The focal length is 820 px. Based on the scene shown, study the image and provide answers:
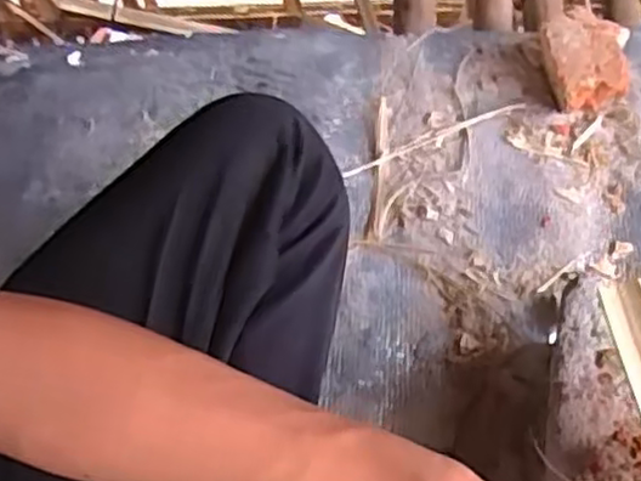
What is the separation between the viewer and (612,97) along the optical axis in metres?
0.711

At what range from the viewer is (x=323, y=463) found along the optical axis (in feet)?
1.247

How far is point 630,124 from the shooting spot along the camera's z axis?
0.702 meters

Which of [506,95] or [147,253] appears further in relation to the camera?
[506,95]

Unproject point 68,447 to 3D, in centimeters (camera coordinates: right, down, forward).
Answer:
(-11.3, 9.6, 39.1)

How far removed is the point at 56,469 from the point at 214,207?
16.3cm

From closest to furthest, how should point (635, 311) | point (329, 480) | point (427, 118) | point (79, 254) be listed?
point (329, 480) < point (635, 311) < point (79, 254) < point (427, 118)

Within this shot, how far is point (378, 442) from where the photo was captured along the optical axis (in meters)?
0.383

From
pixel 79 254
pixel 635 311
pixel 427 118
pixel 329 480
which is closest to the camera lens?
pixel 329 480

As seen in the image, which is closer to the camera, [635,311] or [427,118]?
[635,311]

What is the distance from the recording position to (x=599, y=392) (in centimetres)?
46.7

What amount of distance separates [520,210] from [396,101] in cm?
16.2

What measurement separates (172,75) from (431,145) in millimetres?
252

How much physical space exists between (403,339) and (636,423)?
204 mm

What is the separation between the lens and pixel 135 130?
30.18 inches

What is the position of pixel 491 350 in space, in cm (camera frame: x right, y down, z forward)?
(12.7, 8.2, 59.3)

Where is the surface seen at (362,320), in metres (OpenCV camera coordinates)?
(0.034, 0.061, 0.621)

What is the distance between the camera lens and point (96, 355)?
39.3 centimetres

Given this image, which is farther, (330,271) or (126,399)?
(330,271)

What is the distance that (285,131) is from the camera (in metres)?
0.496

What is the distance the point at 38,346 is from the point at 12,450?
0.172ft

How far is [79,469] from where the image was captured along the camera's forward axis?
0.400 metres

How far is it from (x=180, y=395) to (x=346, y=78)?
447 mm
